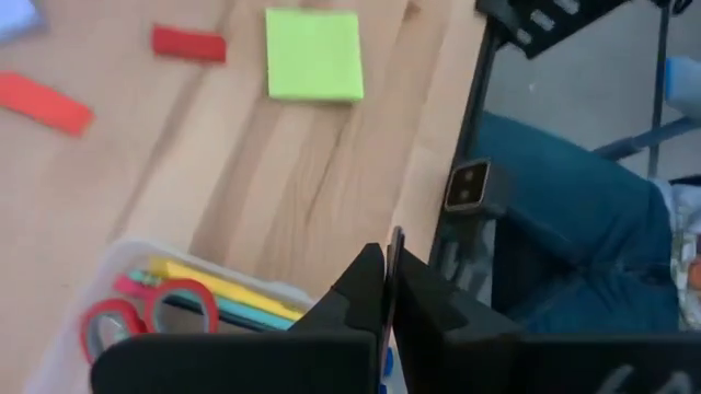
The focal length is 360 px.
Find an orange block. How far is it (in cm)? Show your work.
Position in the image: (27, 97)
Opposite edges: (36, 119), (49, 88)
Apparent size = sqrt((49 - 36)^2 + (119 - 88)^2) = 34 px
True size ≈ 2.1 cm
Depth = focal length * true size / apparent size = 360 * 2.1 / 34 = 22.2 cm
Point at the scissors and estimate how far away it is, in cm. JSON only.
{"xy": [115, 311], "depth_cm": 19.7}
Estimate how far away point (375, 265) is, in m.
0.089
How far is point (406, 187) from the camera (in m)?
0.313
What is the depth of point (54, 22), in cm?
23.1
